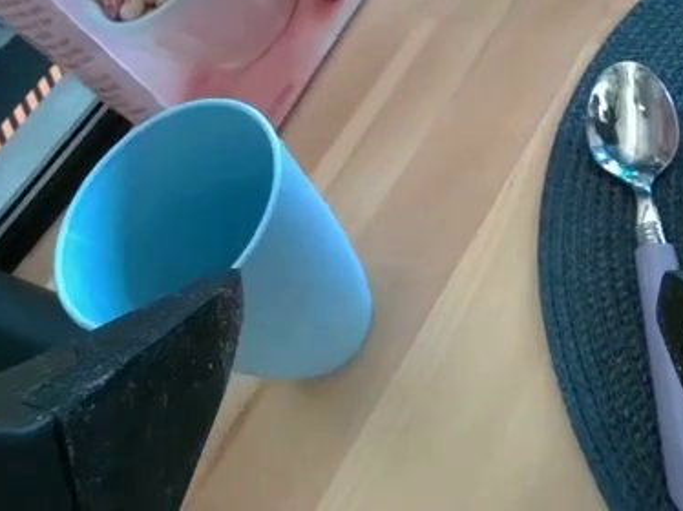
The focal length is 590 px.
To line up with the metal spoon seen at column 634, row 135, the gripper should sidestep right.
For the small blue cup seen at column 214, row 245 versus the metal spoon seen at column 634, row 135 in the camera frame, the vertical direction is down.
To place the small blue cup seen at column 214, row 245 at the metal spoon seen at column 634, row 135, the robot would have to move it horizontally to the right in the image.
